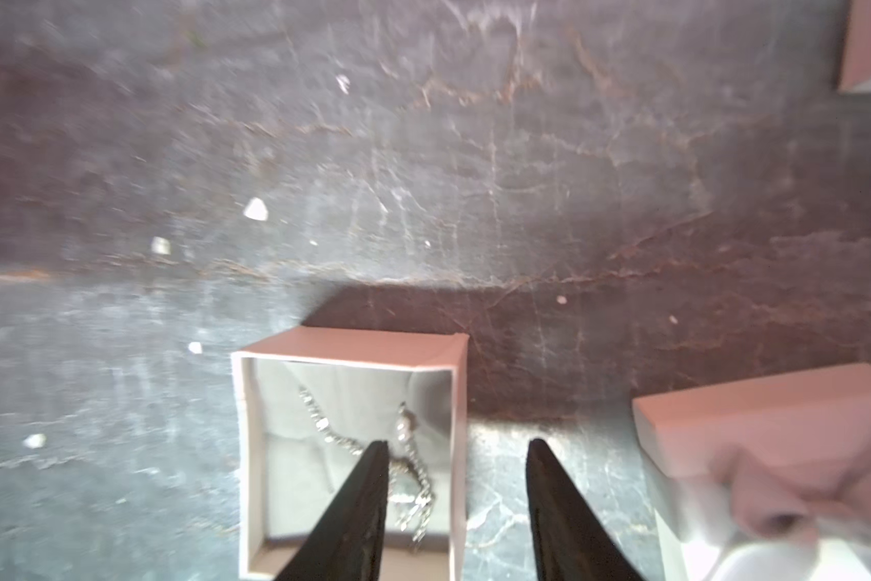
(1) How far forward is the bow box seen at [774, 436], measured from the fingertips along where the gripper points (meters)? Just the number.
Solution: 0.008
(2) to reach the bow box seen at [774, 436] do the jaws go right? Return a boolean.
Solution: true
